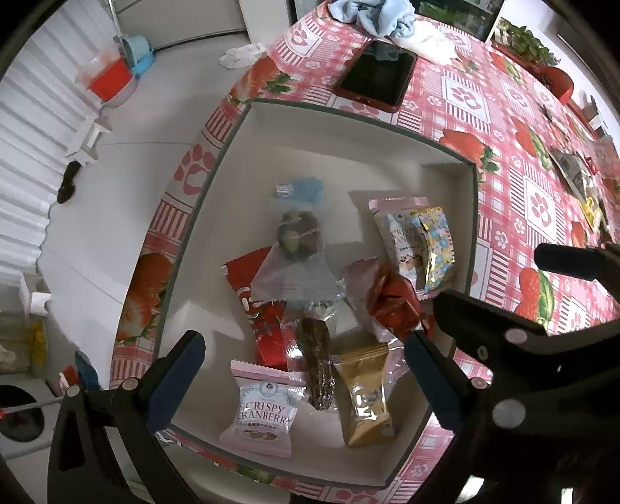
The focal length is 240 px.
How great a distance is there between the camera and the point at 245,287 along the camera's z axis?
16.3 cm

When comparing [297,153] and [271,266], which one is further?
[297,153]

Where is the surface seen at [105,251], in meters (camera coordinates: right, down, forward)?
(-0.895, -0.056, 0.797)

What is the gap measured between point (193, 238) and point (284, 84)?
0.196m

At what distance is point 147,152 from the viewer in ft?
2.801

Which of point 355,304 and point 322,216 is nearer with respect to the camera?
point 355,304

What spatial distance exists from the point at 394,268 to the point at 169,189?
0.179 metres

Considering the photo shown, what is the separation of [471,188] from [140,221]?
1.049 meters

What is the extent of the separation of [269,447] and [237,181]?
21.8 cm

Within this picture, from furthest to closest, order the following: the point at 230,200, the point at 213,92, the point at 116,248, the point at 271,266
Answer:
the point at 213,92, the point at 116,248, the point at 230,200, the point at 271,266

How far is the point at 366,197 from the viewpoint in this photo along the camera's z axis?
18.3 cm

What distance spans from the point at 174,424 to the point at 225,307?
135 millimetres

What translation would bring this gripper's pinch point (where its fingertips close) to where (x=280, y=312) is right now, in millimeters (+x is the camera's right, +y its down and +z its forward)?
(-16, -3, 26)

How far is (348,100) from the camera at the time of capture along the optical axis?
206 mm

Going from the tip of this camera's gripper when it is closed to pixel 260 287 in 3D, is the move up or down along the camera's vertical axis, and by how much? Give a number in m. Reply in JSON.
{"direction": "up", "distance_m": 0.022}

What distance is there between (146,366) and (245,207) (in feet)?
0.561

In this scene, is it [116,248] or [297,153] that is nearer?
[297,153]

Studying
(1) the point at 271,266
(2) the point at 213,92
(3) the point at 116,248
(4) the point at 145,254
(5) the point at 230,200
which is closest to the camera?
(1) the point at 271,266

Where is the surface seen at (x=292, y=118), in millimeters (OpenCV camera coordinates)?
(-10, -127, 180)

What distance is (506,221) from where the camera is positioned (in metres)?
0.176

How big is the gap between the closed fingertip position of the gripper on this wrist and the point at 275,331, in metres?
0.030

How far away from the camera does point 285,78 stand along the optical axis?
21.0 cm

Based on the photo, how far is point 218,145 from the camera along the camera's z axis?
0.616ft

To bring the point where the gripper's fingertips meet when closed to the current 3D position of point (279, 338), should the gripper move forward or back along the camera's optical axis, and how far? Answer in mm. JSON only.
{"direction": "forward", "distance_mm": 22}

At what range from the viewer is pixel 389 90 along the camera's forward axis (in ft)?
0.646

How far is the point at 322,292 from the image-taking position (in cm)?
12.8

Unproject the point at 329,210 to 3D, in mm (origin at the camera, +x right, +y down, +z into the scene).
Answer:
(19, -42, 182)
